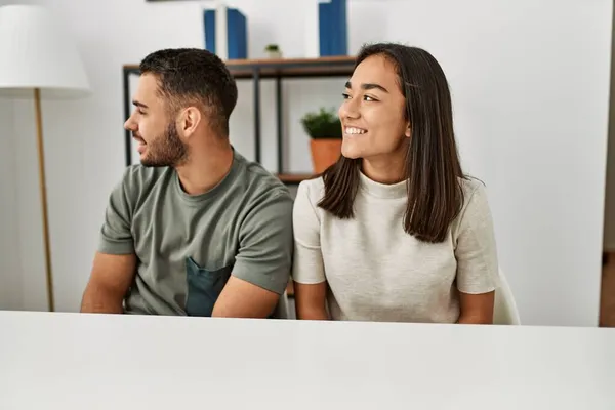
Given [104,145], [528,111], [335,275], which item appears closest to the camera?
[335,275]

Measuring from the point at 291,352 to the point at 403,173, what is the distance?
0.74m

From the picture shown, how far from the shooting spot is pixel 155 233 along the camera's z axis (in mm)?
1232

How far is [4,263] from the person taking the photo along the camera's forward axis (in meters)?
2.89

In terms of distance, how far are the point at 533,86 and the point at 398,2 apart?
25.5 inches

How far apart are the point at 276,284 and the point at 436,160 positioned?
0.38 meters

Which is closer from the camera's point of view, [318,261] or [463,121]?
[318,261]

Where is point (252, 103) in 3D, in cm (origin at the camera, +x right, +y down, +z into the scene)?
(-24, -45, 266)

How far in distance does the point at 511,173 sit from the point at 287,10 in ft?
3.83

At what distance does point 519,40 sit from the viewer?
2.34 meters

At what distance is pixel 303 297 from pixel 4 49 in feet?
5.50

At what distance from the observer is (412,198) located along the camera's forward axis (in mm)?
1105

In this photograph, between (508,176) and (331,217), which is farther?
(508,176)

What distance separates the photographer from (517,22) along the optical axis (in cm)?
234

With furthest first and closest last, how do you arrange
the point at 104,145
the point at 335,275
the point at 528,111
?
the point at 104,145
the point at 528,111
the point at 335,275

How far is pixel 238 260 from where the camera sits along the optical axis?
1.16m

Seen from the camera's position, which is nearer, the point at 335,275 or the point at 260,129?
the point at 335,275

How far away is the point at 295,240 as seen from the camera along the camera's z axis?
1.18 metres

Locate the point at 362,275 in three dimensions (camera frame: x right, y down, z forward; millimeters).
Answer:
(102, 130, 1117)

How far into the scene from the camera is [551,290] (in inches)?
97.3

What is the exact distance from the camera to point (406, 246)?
1110 mm

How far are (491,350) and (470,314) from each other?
2.30 feet

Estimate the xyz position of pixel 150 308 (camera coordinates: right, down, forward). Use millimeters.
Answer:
(-329, 215, 1258)
